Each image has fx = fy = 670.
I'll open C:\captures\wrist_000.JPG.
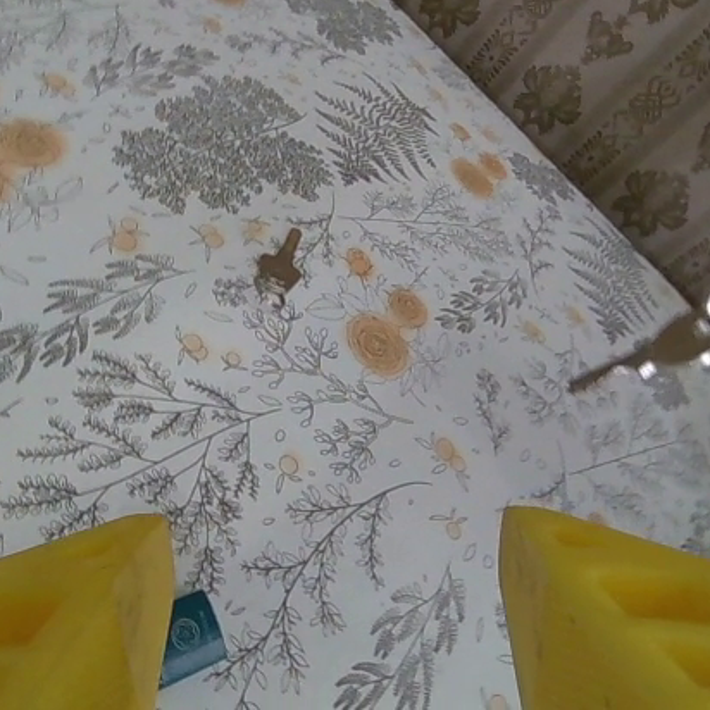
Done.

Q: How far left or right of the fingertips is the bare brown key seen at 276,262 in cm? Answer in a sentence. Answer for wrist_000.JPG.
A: To be in line with the bare brown key seen at 276,262, the fingertips should slide 2.6 cm to the left.
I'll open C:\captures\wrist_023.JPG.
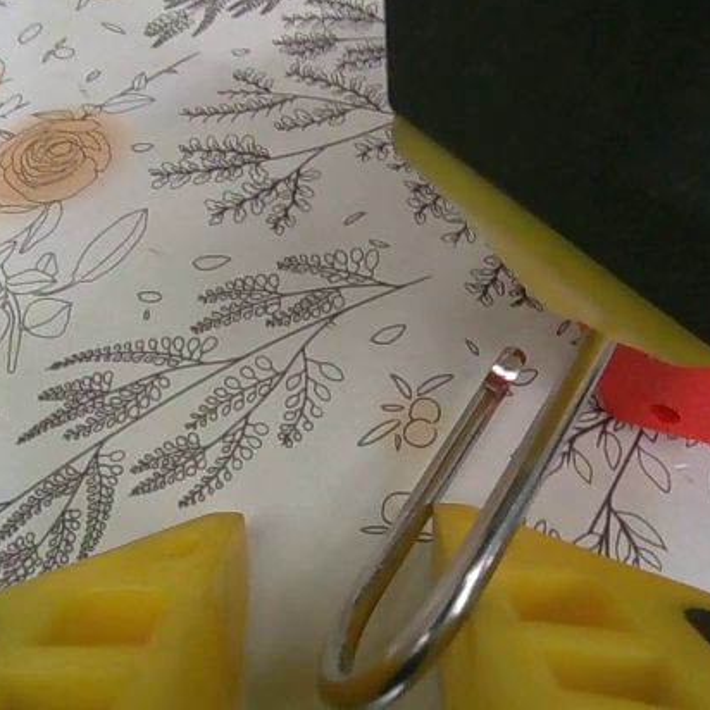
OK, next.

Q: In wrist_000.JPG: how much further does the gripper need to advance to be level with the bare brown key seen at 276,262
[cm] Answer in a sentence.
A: Only counting the approach direction, the bare brown key seen at 276,262 is forward of the fingertip plane by 26.2 cm.
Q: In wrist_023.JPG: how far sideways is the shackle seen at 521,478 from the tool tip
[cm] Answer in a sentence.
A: The side-to-side move that centers the gripper on the shackle seen at 521,478 is 2.3 cm to the right.
